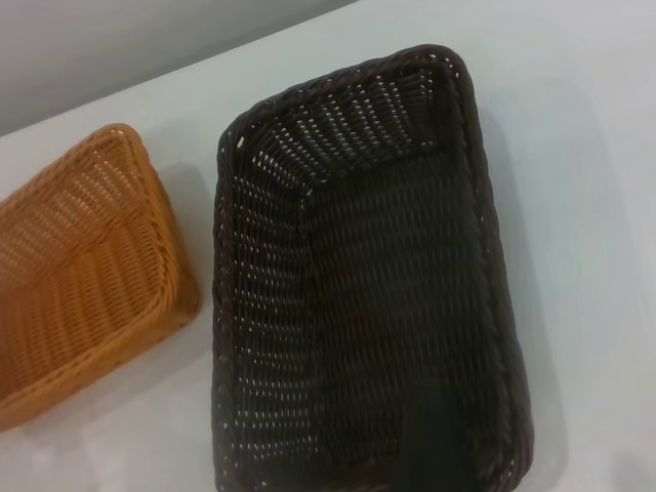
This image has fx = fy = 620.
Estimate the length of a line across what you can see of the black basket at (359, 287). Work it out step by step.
True size ≈ 20.0 cm
Edge pixels: (214, 268), (505, 268)
Size in pixels = 505 - 214 = 291 px
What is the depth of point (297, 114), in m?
0.497
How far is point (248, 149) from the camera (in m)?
0.504
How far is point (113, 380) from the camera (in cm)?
57.5
